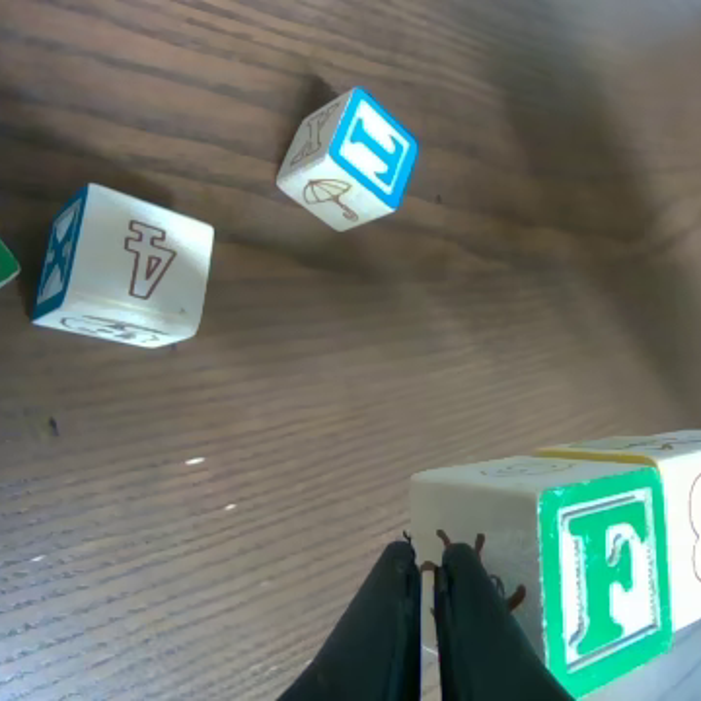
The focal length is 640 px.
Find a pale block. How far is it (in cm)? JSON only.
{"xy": [125, 271], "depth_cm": 14.2}
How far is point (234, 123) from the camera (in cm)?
20.1
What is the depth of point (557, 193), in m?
0.33
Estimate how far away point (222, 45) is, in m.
0.20
